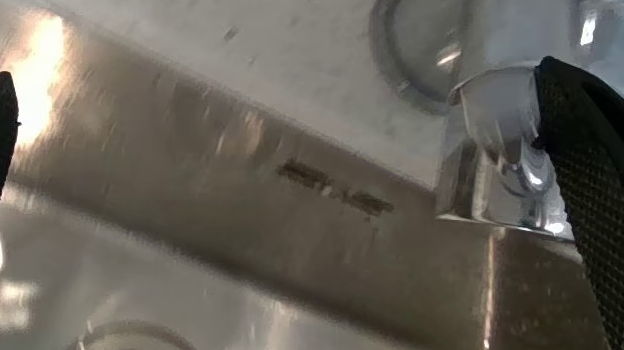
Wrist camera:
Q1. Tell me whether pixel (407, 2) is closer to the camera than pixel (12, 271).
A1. Yes.

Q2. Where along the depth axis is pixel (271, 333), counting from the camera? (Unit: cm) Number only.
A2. 38.8

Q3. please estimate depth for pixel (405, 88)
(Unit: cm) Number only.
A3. 20.6

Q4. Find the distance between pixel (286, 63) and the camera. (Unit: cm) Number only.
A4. 18.7

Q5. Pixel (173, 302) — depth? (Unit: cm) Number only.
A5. 37.2

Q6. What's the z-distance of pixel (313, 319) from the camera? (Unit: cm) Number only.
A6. 40.4

